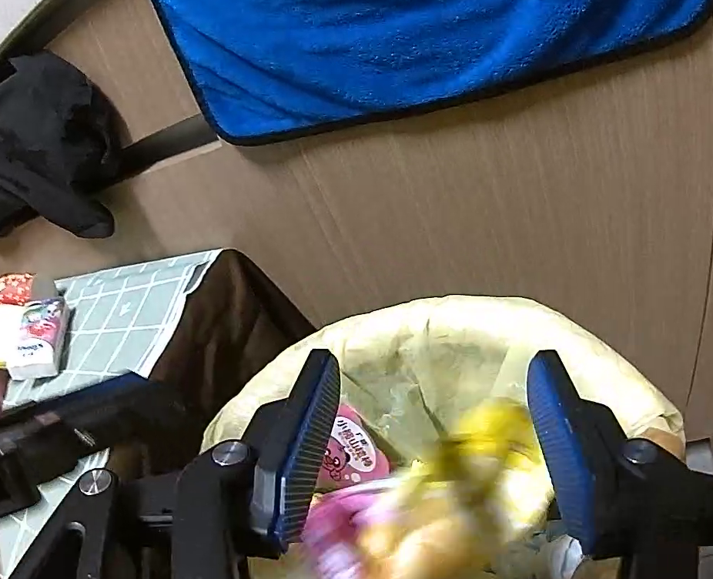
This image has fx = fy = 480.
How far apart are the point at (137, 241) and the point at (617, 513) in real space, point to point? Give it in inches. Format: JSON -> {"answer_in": 19.5}
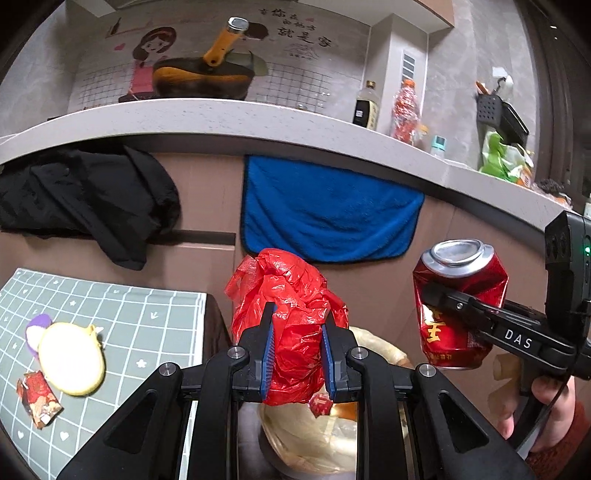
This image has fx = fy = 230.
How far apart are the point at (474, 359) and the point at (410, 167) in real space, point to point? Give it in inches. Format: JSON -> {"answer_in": 13.7}
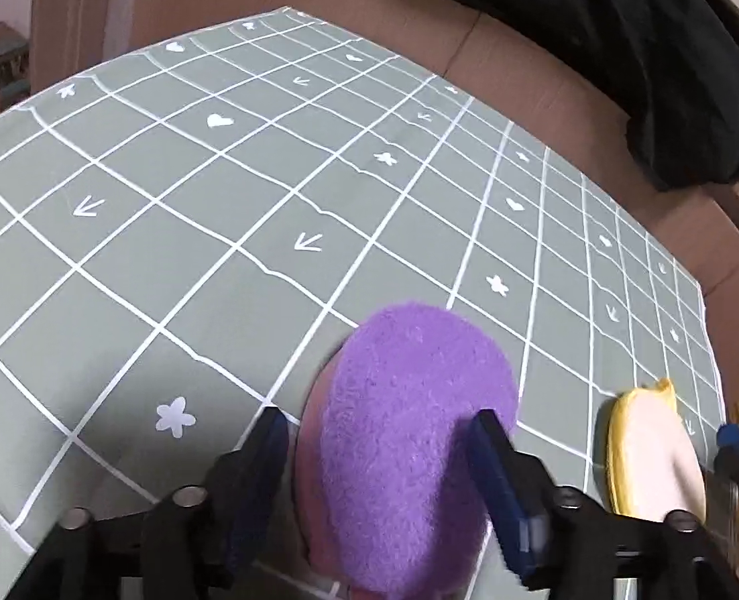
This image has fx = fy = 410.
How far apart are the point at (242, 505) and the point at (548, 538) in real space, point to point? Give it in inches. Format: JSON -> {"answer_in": 2.4}
